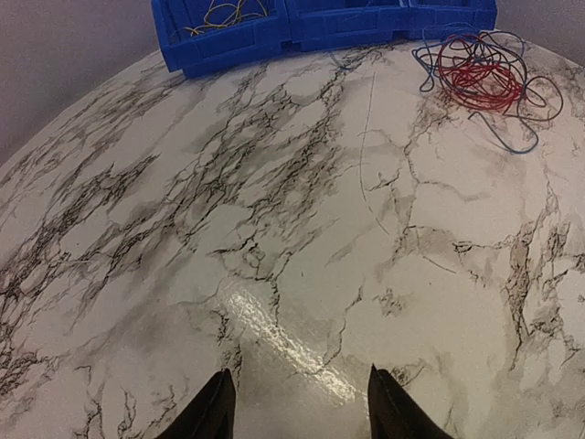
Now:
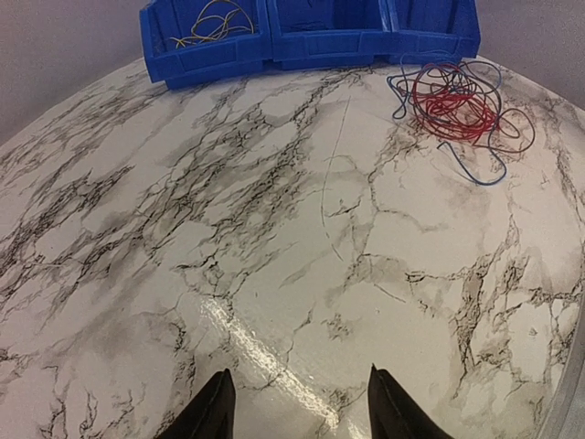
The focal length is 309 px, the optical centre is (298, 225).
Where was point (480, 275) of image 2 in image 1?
[525, 243]
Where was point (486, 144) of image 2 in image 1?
[515, 114]
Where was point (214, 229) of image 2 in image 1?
[250, 210]
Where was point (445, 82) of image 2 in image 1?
[468, 54]
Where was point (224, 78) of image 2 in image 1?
[243, 63]
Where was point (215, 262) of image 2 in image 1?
[255, 244]
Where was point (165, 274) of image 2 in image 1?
[202, 261]
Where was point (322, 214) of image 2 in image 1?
[362, 188]
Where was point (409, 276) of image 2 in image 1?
[457, 246]
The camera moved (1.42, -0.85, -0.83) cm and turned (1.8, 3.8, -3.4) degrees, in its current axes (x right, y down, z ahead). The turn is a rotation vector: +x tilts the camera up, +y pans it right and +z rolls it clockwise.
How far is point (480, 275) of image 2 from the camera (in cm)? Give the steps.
Same point in image 1: (525, 243)
Lens distortion: too large to triangulate
Depth: about 18.5 cm
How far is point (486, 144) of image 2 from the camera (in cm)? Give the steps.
Same point in image 1: (515, 114)
Lens distortion: too large to triangulate
Depth: about 27.1 cm
